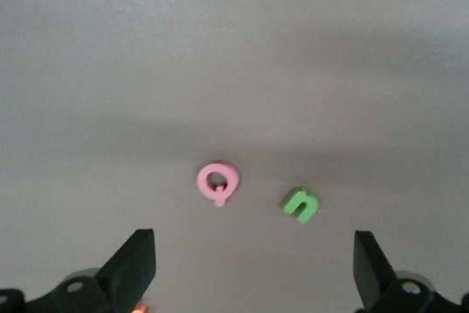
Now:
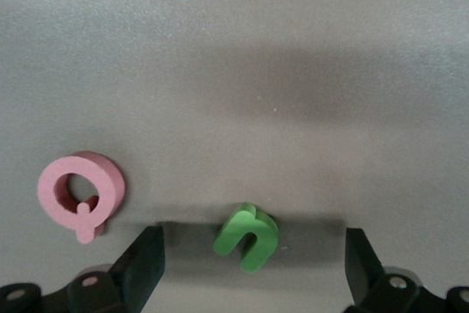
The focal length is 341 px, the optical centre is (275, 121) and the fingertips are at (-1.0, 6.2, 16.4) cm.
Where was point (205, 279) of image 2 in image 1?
[278, 226]
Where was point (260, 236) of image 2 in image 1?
[309, 204]
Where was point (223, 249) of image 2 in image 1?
[289, 210]
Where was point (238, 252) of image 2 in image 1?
[296, 212]
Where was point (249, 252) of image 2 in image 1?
[302, 212]
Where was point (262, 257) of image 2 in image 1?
[310, 214]
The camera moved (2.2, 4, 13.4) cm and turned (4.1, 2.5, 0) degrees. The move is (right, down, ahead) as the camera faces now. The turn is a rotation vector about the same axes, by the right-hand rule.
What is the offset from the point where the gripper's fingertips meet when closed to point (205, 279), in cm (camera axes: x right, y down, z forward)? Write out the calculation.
Match in image 1: (278, 226)
Lens distortion: small
Corrected for the turn = (278, 226) rotated by (-4.1, -2.5, 0) degrees = (263, 253)
Disparity in x = 263 - 205 = 58 px
Pixels from centre = 263 - 275 = -12 px
Depth = (focal length * move right - pixels from centre * move ahead) / disparity = (341 * 2.2 - (-12) * 13.4) / 58 = (750.2 - (-160.8)) / 58 = 911 / 58 = 15.7 cm
Right of the camera = (x - centre x) * depth / focal length = (205 - 275) * 15.7 / 341 = -3.2 cm
Down from the camera = (y - centre y) * depth / focal length = (279 - 121) * 15.7 / 341 = 7.3 cm
Offset = (right, down, depth) - fingertips = (-3.2, 7.3, 15.7) - (-1.0, 6.2, 16.4) = (-2.2, 1.1, -0.7) cm
Would the fingertips close on that exact spot? maybe
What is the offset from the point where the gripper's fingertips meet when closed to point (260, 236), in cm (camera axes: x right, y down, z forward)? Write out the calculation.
Match in image 1: (309, 204)
Lens distortion: small
Corrected for the turn = (309, 204) rotated by (-4.1, -2.5, 0) degrees = (295, 230)
Disparity in x = 295 - 260 = 35 px
Pixels from centre = 295 - 275 = 20 px
Depth = (focal length * move right - pixels from centre * move ahead) / disparity = (341 * 2.2 - 20 * 13.4) / 35 = (750.2 - 268) / 35 = 482.2 / 35 = 13.8 cm
Right of the camera = (x - centre x) * depth / focal length = (260 - 275) * 13.8 / 341 = -0.6 cm
Down from the camera = (y - centre y) * depth / focal length = (236 - 121) * 13.8 / 341 = 4.7 cm
Offset = (right, down, depth) - fingertips = (-0.6, 4.7, 13.8) - (-1.0, 6.2, 16.4) = (0.4, -1.5, -2.6) cm
Would the fingertips close on that exact spot? maybe
